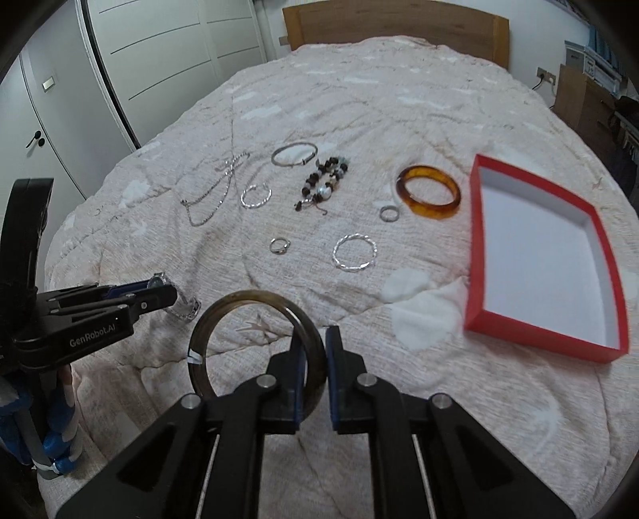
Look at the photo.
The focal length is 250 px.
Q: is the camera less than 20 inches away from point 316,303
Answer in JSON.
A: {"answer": true}
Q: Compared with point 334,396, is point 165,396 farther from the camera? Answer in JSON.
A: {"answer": true}
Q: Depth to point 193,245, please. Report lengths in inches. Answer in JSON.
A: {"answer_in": 10.1}
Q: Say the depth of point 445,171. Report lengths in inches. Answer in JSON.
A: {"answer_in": 10.1}
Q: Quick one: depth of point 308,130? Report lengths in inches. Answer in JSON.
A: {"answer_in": 14.2}
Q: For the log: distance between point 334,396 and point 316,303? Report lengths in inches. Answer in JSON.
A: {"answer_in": 4.6}
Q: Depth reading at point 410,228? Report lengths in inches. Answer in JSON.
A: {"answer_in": 8.5}
